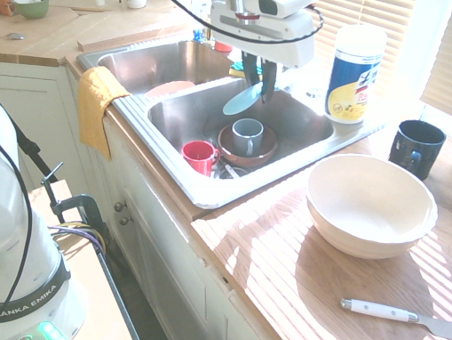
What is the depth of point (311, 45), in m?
0.508
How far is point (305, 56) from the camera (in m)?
0.508
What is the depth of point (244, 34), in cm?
56.5
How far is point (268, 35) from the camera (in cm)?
52.5
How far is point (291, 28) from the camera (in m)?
0.477
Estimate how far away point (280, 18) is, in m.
0.480
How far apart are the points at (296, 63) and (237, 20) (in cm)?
12.7
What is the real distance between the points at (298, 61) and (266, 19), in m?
0.076
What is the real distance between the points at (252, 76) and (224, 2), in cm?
13.2
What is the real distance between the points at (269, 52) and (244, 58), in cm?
7.4
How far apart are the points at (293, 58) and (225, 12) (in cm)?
14.8
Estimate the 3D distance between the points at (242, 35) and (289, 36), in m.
0.102
